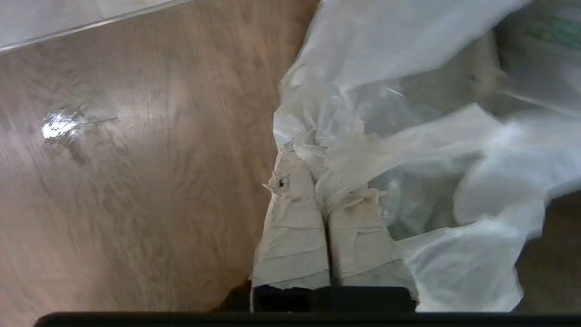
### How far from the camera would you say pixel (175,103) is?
42.8 cm

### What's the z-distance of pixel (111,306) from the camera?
63.1 cm

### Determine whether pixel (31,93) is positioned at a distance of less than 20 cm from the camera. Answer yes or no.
no

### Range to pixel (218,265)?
54.4 cm

